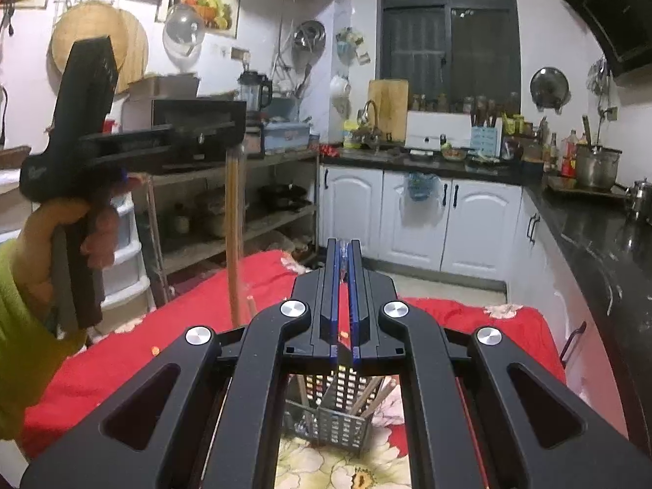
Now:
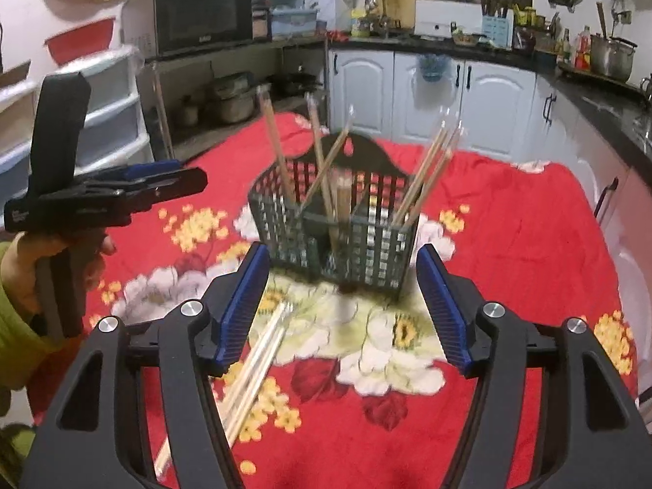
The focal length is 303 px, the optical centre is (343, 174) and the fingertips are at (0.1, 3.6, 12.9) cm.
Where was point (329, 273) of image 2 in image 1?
[302, 430]
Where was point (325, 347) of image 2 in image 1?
[296, 488]
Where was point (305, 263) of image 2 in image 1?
[282, 421]
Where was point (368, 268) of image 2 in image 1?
[334, 431]
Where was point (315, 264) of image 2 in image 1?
[290, 422]
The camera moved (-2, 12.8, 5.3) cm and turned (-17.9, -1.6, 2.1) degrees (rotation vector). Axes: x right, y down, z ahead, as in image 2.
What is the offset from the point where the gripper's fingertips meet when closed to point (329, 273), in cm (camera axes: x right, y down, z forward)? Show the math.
Same point in image 1: (302, 430)
Lens distortion: too large to triangulate
Depth by eye ~ 33.3 cm
Right of the camera ~ -1.5 cm
Down from the camera ~ 11.2 cm
Offset = (right, down, depth) - fingertips = (-1.5, 11.2, 33.3) - (0.1, 3.6, 12.9) = (-1.6, 7.6, 20.4) cm
If I closed now, would that point be between the fingertips? no
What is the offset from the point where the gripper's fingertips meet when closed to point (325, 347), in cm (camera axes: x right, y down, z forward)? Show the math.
Same point in image 1: (296, 488)
Lens distortion: too large to triangulate
Depth by eye ~ 25.9 cm
Right of the camera ~ -1.7 cm
Down from the camera ~ 16.8 cm
Offset = (right, down, depth) - fingertips = (-1.7, 16.8, 25.9) - (0.1, 3.6, 12.9) = (-1.8, 13.2, 13.0) cm
If I closed now, would that point be between the fingertips? no
